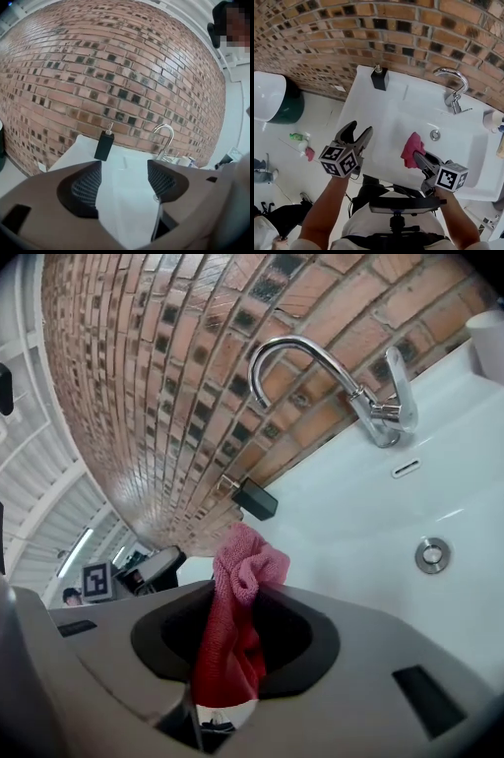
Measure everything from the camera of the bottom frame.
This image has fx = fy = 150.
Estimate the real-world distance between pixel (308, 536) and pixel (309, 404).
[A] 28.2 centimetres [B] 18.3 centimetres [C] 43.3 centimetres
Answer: A
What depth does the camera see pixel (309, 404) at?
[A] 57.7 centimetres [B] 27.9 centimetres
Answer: B
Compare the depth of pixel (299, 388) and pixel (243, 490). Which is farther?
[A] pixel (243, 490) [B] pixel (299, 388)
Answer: A
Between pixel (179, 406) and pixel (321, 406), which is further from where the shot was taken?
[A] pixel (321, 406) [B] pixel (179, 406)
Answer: B
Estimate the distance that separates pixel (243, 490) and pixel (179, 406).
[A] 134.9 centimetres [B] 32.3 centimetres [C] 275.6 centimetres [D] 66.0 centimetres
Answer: B
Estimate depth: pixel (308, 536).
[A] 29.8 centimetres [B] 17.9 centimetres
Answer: A
